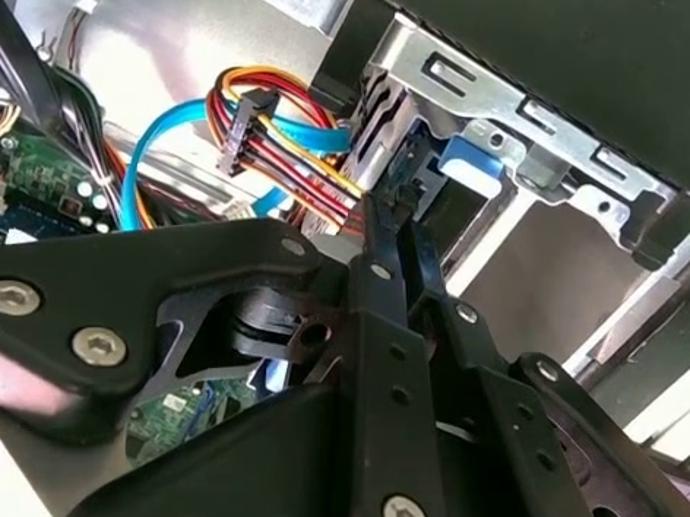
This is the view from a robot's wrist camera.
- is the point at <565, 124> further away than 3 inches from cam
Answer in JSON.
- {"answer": true}
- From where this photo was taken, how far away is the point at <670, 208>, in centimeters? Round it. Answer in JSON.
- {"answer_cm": 14}
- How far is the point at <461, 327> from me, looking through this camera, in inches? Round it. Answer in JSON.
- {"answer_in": 5}
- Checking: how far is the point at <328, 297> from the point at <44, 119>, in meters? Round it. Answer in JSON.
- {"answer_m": 0.14}
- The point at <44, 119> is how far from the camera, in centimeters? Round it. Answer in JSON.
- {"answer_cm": 20}
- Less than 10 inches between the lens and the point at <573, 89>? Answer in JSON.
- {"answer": true}
